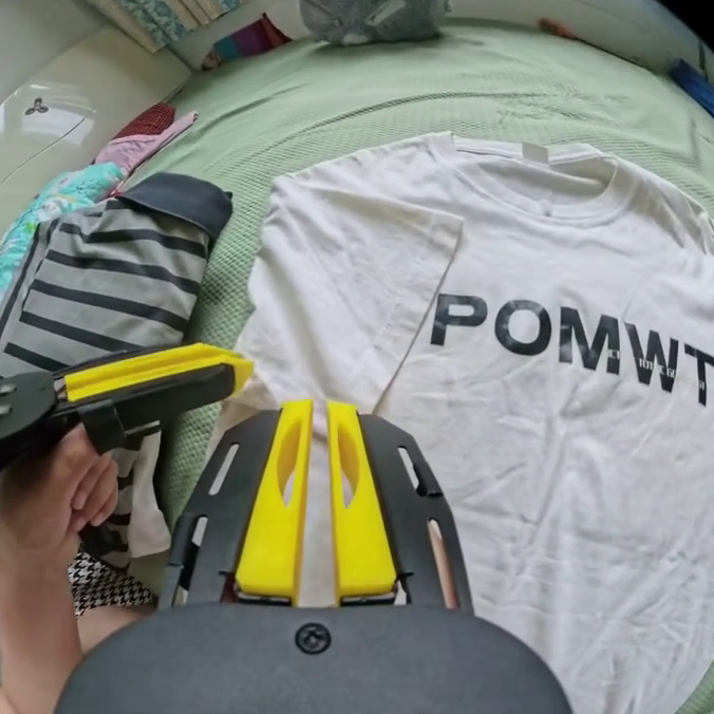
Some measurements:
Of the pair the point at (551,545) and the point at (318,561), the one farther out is the point at (318,561).
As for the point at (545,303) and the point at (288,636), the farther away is the point at (545,303).
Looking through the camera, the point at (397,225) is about 30.0 cm away.
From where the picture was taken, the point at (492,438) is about 21.0 cm away.
